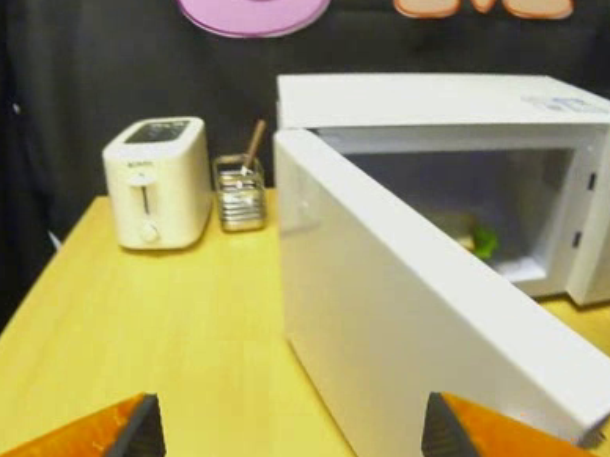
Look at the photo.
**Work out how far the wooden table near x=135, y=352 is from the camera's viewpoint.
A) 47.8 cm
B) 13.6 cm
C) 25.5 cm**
A

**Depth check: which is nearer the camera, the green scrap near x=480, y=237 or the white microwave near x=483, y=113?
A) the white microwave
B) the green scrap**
A

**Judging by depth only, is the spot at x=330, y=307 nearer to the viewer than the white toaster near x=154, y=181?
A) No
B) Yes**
B

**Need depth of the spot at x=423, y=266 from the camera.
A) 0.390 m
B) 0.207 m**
B

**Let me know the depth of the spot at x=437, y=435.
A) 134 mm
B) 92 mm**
A

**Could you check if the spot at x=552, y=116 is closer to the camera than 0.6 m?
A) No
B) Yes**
B

